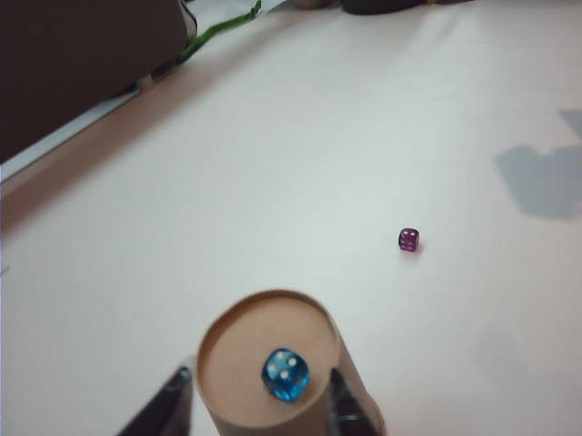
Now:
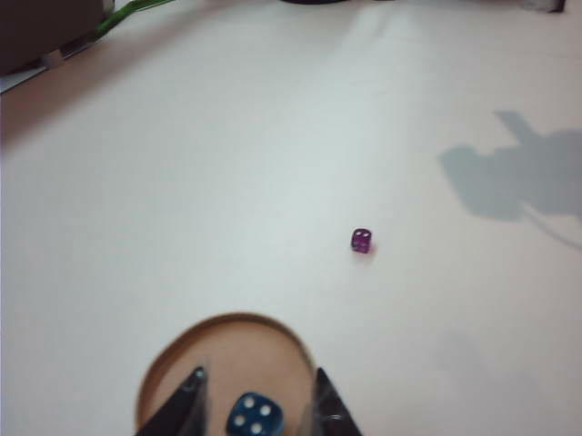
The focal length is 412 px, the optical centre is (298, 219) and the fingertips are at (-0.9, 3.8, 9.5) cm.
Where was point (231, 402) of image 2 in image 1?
[267, 355]
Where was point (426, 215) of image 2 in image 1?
[477, 216]
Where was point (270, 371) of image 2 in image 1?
[302, 336]
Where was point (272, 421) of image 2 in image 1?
[297, 370]
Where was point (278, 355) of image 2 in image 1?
[309, 325]
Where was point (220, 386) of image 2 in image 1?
[261, 347]
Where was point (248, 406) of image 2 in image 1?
[279, 358]
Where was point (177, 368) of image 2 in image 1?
[229, 332]
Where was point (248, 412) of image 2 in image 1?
[279, 362]
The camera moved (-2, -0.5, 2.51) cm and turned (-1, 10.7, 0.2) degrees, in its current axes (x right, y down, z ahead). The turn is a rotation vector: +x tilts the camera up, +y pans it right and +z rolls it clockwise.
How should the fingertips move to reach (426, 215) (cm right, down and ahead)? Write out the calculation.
Match in image 1: (477, 216)
Lens distortion: small
Corrected for the turn = (477, 216) rotated by (1, -10.7, -0.2) degrees = (391, 209)
Parallax in x = 391 − 426 = -35 px
Pixels from centre = 391 − 298 = 93 px
Depth = (focal length × move right − pixels from centre × move ahead) / parallax = (412 × (-2) − 93 × 2.51) / (-35) = (-824 − 233.43) / (-35) = -1057.43 / (-35) = 30.2 cm
Right of the camera = (x − centre x) × depth / focal length = (426 − 298) × 30.2 / 412 = 9.4 cm
Down from the camera = (y − centre y) × depth / focal length = (215 − 219) × 30.2 / 412 = -0.3 cm
Offset = (right, down, depth) − fingertips = (9.4, -0.3, 30.2) − (-0.9, 3.8, 9.5) = (10.3, -4.1, 20.7) cm
Between the fingers? no
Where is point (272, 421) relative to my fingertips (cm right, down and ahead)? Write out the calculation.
Match in image 1: (297, 370)
Lens distortion: small
Corrected for the turn = (297, 370) rotated by (1, -10.7, -0.2) degrees = (220, 365)
Parallax in y = 365 − 421 = -56 px
Pixels from centre = 365 − 219 = 146 px
Depth = (focal length × move down − pixels from centre × move ahead) / parallax = (412 × (-0.5) − 146 × 2.51) / (-56) = (-206 − 366.46) / (-56) = -572.46 / (-56) = 10.2 cm
Right of the camera = (x − centre x) × depth / focal length = (272 − 298) × 10.2 / 412 = -0.6 cm
Down from the camera = (y − centre y) × depth / focal length = (421 − 219) × 10.2 / 412 = 5.0 cm
Offset = (right, down, depth) − fingertips = (-0.6, 5.0, 10.2) − (-0.9, 3.8, 9.5) = (0.3, 1.2, 0.7) cm
Between the fingers? maybe
